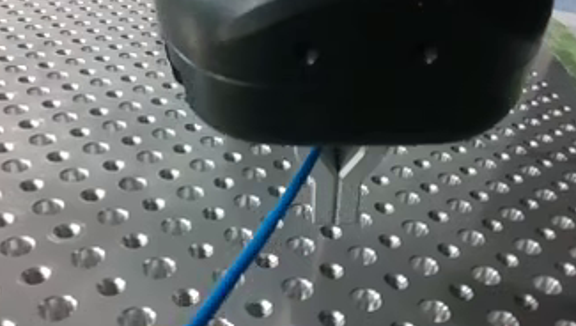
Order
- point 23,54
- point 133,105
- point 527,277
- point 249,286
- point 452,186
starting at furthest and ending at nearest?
point 23,54, point 133,105, point 452,186, point 527,277, point 249,286

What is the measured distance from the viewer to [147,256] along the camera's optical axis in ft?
0.513

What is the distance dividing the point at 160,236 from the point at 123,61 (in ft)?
0.493

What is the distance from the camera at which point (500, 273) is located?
173 millimetres

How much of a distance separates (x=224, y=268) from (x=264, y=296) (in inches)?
0.63

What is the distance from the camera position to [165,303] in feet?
0.463

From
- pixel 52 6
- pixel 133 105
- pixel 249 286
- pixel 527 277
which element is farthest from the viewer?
pixel 52 6

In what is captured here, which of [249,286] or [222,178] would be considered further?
[222,178]

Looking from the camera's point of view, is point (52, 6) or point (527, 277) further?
point (52, 6)

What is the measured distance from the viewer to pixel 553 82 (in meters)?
0.363

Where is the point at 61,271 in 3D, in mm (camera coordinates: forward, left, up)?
(146, 61, -30)

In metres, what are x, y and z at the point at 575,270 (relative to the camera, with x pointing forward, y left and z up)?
(0.180, -0.097, -0.036)

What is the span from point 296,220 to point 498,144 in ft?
0.430

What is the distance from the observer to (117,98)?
9.66 inches

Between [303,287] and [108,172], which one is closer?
[303,287]

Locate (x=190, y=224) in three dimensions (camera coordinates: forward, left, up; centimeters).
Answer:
(17.3, 3.1, -2.0)

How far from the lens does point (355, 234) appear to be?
180 millimetres

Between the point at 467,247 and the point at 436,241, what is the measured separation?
0.010m

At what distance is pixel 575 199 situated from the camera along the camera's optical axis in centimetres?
22.4

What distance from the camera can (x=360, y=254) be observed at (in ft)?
0.563

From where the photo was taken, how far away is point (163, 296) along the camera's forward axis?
0.144 meters

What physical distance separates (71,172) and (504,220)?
15.9cm

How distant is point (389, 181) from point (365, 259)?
5.3 cm
